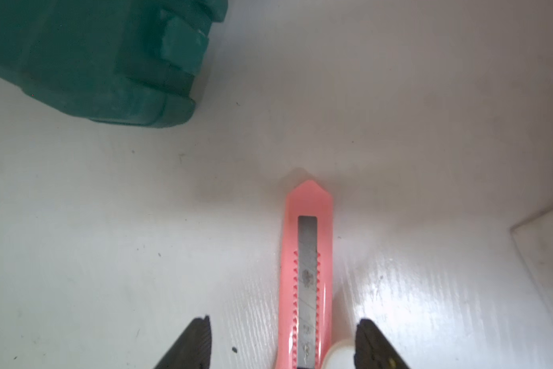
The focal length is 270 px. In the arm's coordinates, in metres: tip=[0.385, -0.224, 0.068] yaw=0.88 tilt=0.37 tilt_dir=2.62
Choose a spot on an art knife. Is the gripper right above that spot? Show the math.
Art knife: pixel (309, 275)
Where the gripper would land: (288, 273)
Gap right in the image ≈ 0.010 m
Gap up in the image ≈ -0.002 m
Image right, in the arm's axes = (cos(yaw), sin(yaw)) = (cos(0.88), sin(0.88)) = (0.637, 0.771)
Image up, in the arm's axes = (-sin(yaw), cos(yaw)) = (-0.771, 0.637)
Move = gap right × image right + gap up × image up = 0.010 × (0.637, 0.771) + (-0.002) × (-0.771, 0.637) = (0.008, 0.006) m
New position = tip + move = (0.385, -0.224) + (0.008, 0.006) = (0.393, -0.218) m
Distance to move = √(0.008² + 0.006²) = 0.010 m
Lined up (within 0.02 m)? 0.010 < 0.02, so yes
